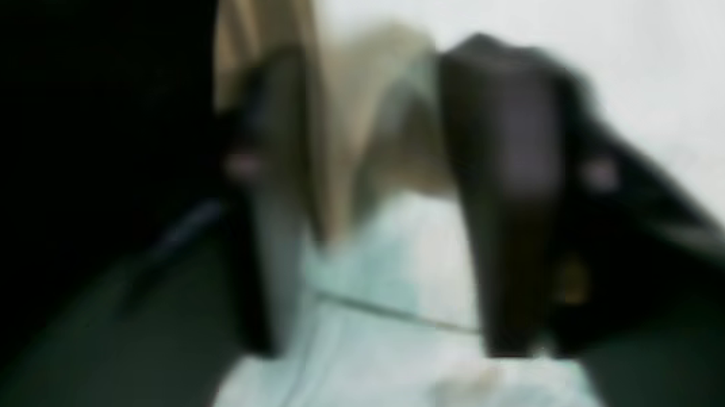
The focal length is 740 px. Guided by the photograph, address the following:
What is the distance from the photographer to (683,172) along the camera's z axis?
15.2cm

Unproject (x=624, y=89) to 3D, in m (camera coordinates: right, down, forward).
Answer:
(0.054, -0.024, 0.148)

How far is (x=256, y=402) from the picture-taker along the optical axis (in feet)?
0.55

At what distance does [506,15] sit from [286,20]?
44 mm

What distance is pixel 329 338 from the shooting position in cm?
16.2

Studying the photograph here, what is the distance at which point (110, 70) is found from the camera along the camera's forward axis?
0.15 m

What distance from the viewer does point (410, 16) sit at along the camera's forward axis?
0.462ft

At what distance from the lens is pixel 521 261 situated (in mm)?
87

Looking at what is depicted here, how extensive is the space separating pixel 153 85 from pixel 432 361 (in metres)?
0.08

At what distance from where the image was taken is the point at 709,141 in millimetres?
150

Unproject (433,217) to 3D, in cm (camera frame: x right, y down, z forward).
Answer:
(1.5, 0.3, 15.4)

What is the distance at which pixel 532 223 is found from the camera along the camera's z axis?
3.34 inches

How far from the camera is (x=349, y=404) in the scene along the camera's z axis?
0.17 metres

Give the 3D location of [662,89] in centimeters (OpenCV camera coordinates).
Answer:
(6.2, -2.4, 14.7)

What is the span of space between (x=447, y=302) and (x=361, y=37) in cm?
5.9
